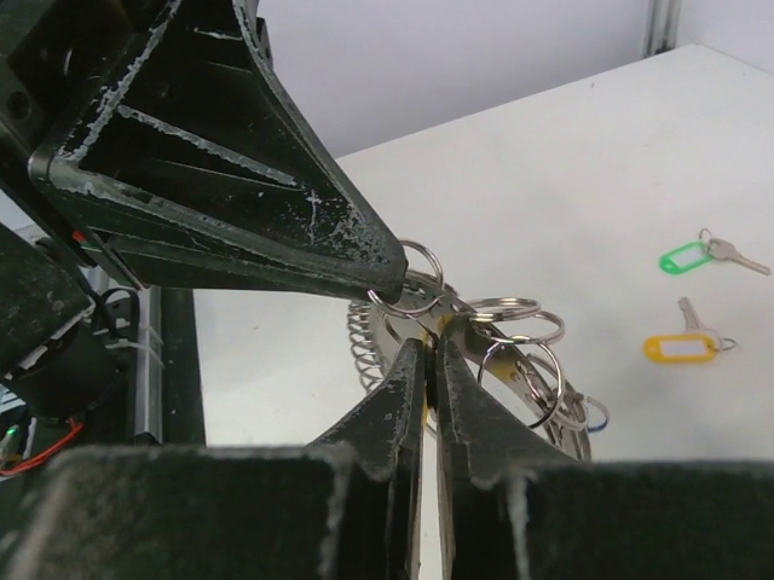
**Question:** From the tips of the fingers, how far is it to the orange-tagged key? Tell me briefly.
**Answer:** The orange-tagged key is 27.9 cm away.

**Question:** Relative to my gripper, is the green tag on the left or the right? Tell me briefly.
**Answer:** Right, I think.

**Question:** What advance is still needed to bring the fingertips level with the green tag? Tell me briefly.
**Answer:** 21.2 cm or so.

